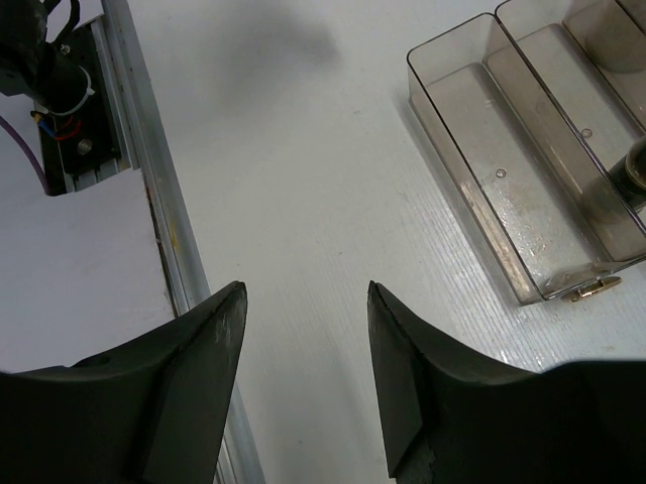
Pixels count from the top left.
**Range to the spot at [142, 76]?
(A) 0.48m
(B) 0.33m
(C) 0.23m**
(A)

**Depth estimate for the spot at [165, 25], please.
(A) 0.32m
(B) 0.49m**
(B)

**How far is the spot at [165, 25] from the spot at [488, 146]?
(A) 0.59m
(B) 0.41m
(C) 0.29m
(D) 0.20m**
(B)

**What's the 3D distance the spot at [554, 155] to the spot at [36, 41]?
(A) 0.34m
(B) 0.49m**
(B)

